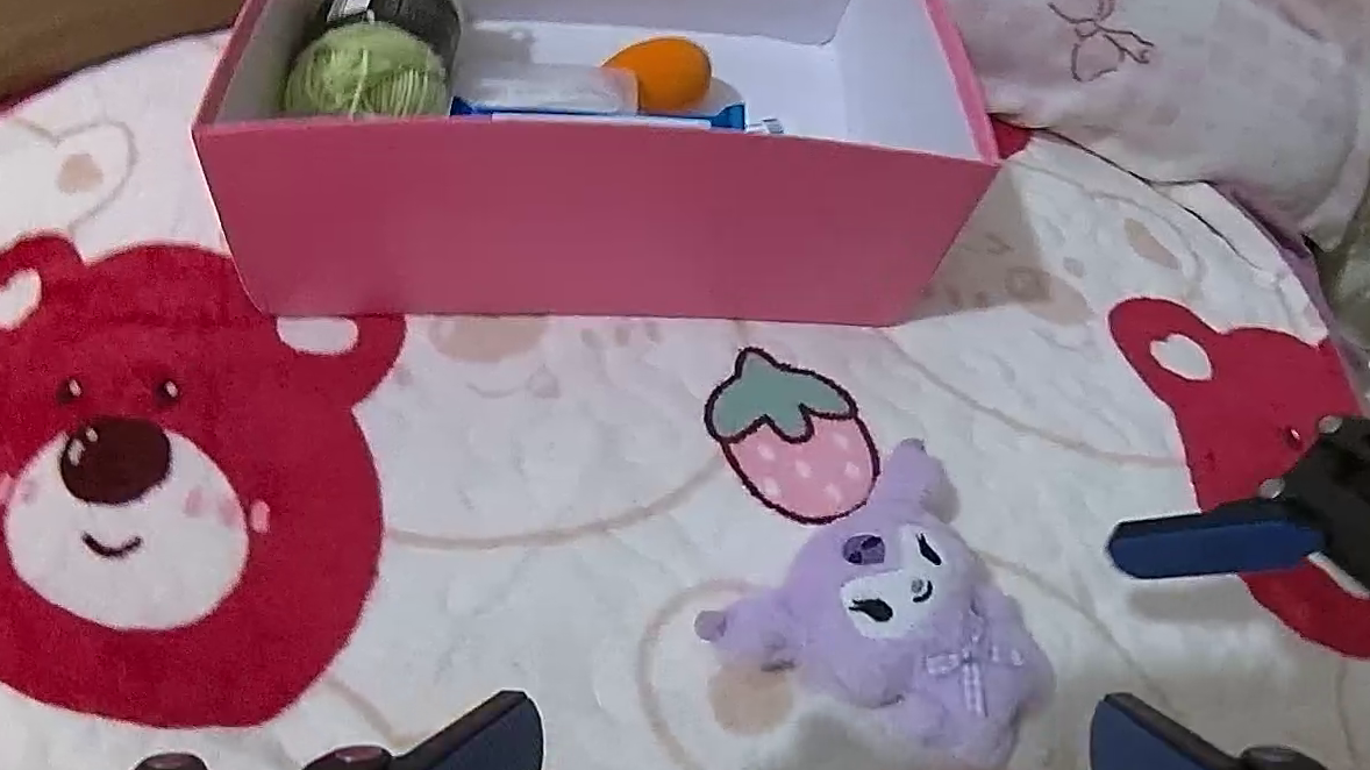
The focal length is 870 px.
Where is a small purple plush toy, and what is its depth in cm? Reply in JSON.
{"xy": [885, 612], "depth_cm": 27.8}
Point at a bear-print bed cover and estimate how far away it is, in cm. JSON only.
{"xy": [155, 518], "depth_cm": 25.1}
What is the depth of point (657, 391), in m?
0.338
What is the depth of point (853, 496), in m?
0.337
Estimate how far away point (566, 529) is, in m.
0.302
